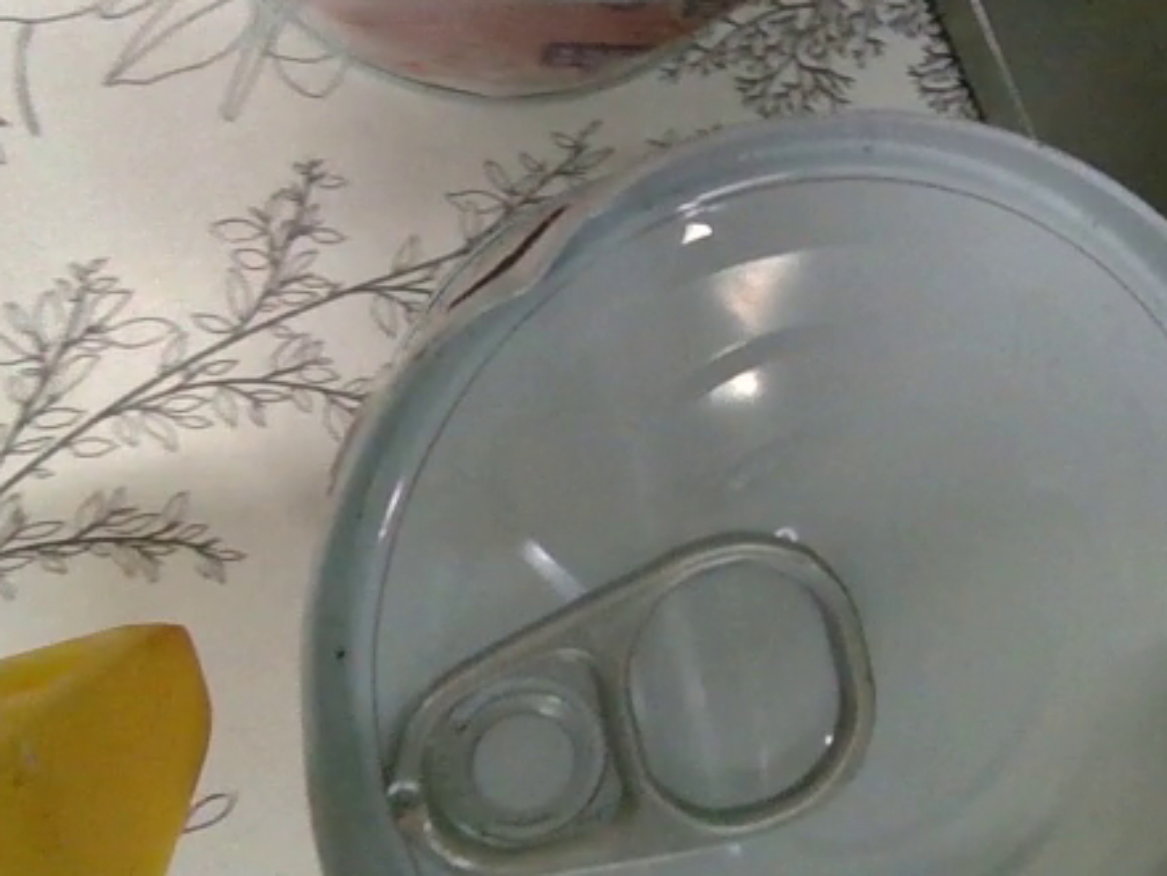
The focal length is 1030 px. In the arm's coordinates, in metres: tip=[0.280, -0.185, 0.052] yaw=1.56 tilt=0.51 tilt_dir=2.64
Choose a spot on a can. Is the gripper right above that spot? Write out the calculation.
Can: pixel (826, 546)
Spot straight below the gripper: (711, 667)
Offset right in the image ~ 0.006 m
Offset up in the image ~ 0.014 m
Image right, in the arm's axes = (cos(yaw), sin(yaw)) = (cos(1.56), sin(1.56)) = (0.011, 1.000)
Image up, in the arm's axes = (-sin(yaw), cos(yaw)) = (-1.000, 0.011)
Move = offset right * image right + offset up * image up = 0.006 * (0.011, 1.000) + 0.014 * (-1.000, 0.011) = (-0.014, 0.006) m
Target = tip + move = (0.280, -0.185) + (-0.014, 0.006) = (0.266, -0.179) m
Distance to move = sqrt((-0.014)**2 + 0.006**2) = 0.015 m
Lined up (within 0.02 m)? 0.015 < 0.02, so yes
